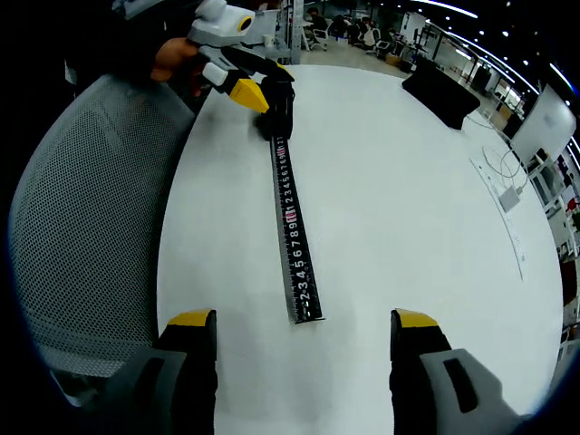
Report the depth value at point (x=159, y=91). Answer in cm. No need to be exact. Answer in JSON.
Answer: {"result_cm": 22}
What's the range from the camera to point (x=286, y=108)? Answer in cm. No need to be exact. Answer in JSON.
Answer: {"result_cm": 22}
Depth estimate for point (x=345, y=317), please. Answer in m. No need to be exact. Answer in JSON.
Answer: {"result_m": 0.16}
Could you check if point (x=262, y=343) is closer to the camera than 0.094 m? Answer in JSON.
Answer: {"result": false}
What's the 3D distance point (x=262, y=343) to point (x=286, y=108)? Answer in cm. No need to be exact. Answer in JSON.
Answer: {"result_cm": 27}
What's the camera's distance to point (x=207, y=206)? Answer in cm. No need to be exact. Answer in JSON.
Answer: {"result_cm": 21}
